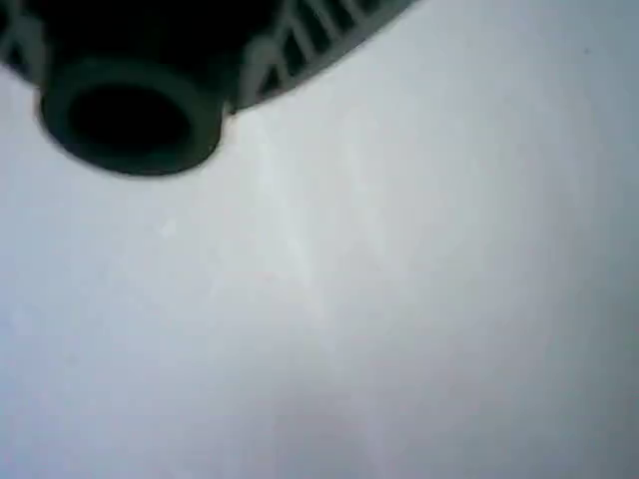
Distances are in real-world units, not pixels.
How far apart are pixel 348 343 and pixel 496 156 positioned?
74 mm

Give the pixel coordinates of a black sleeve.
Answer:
(130, 115)

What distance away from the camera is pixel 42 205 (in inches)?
4.61

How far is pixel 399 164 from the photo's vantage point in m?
0.135

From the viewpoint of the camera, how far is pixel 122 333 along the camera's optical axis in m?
0.124

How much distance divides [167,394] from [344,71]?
10.4cm

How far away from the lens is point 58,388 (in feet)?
0.402

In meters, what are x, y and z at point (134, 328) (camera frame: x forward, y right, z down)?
(0.125, -0.049, 0.026)

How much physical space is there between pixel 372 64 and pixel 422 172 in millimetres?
35

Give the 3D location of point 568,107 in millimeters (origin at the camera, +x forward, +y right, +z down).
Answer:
(144, 80, -40)

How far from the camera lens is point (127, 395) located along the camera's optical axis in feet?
0.413

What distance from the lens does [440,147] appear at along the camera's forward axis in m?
0.137

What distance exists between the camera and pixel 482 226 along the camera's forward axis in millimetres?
142

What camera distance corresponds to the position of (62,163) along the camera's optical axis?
117 millimetres

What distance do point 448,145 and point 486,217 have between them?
0.026m
